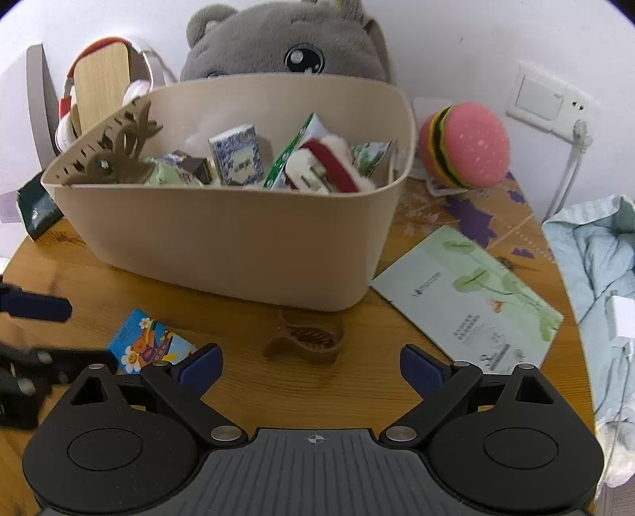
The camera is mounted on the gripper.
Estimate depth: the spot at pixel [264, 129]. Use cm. 29.1
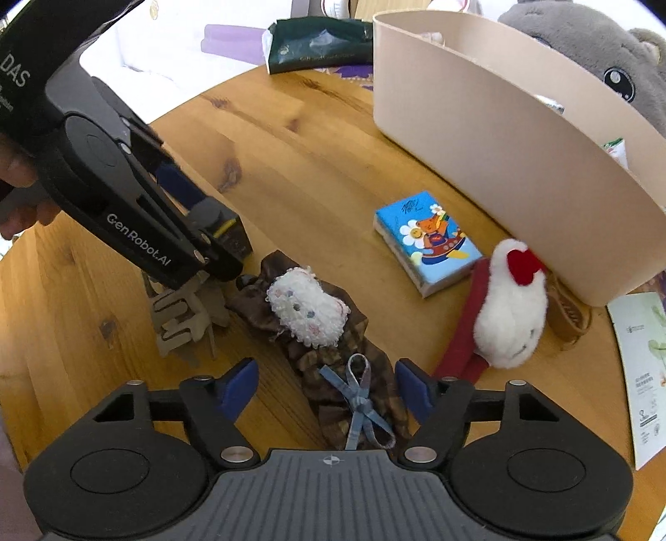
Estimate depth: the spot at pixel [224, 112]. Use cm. 29.3
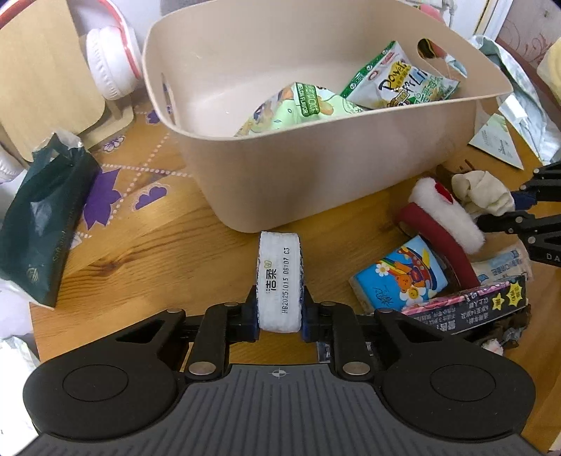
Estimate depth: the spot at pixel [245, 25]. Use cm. 18.4
